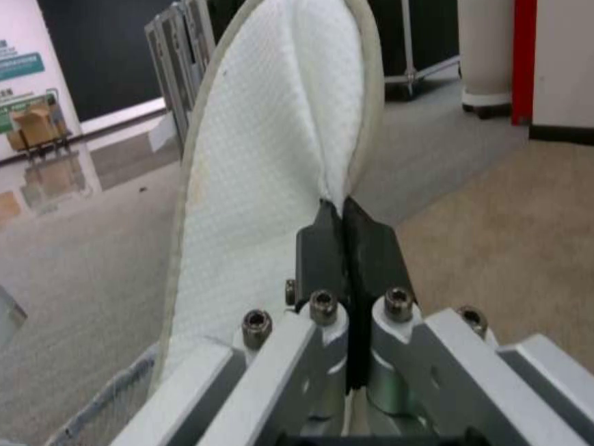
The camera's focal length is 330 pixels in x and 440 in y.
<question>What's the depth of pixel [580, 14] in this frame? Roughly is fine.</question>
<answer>It's about 108 cm away.</answer>
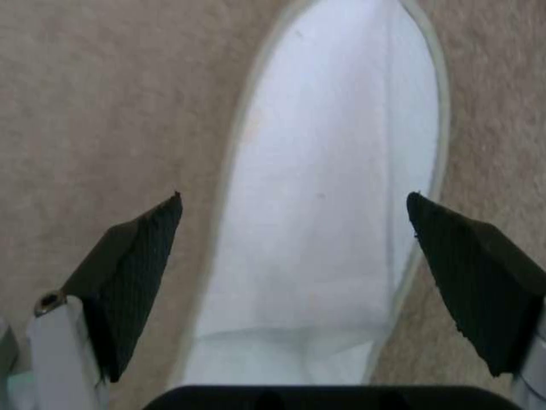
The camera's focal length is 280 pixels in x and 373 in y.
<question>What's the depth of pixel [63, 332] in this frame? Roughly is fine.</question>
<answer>It's about 6 cm away.</answer>
